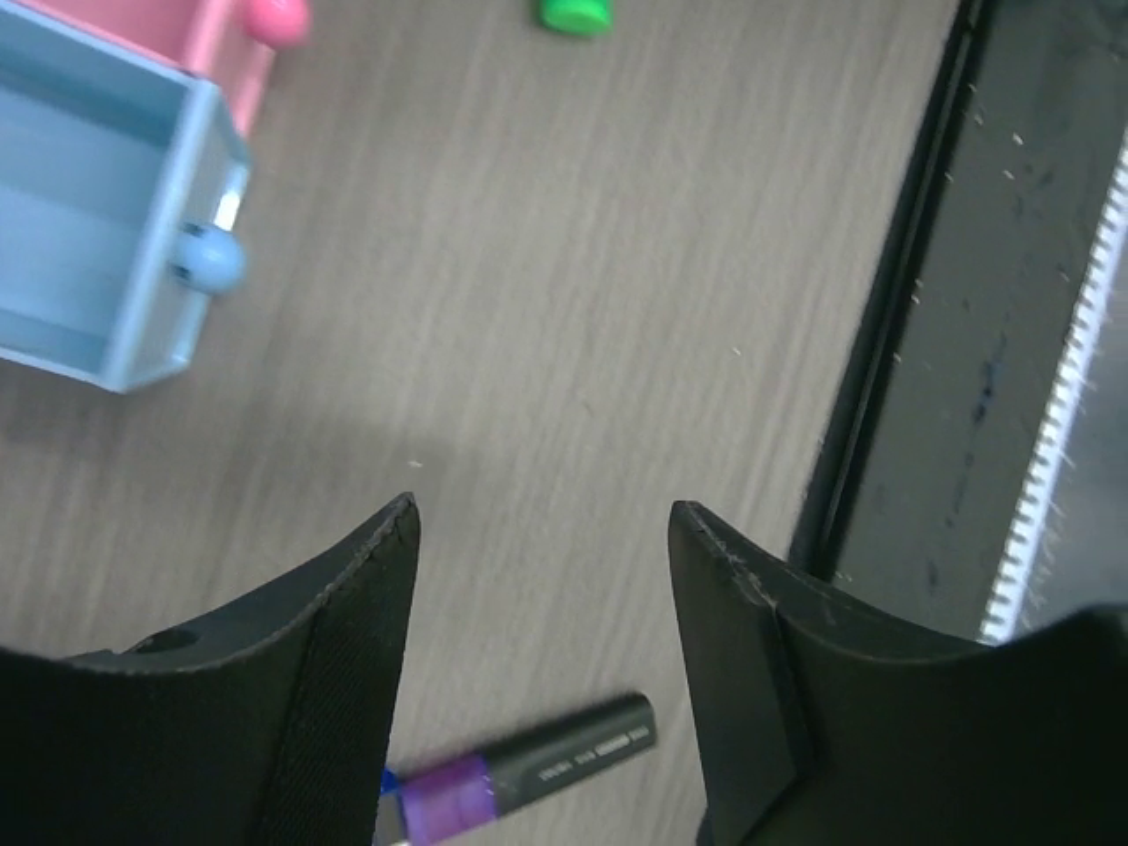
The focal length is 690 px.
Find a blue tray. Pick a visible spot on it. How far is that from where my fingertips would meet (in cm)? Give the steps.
Where the fingertips would meet: pixel (549, 512), depth ~ 14.9 cm
Blue tray: pixel (124, 150), depth ~ 21.2 cm
Ahead = object depth - fingertip depth = 21.2 - 14.9 = 6.3 cm
Right of the fingertips ~ -13.3 cm
Down from the fingertips ~ -10.4 cm
Distance = sqrt(ahead**2 + right**2 + down**2) = sqrt(6.3**2 + (-13.3)**2 + (-10.4)**2) = 18.0 cm
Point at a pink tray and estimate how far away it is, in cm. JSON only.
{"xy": [201, 36], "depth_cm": 15.5}
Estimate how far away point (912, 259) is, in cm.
33.4
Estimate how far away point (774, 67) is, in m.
0.294
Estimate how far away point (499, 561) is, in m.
0.270
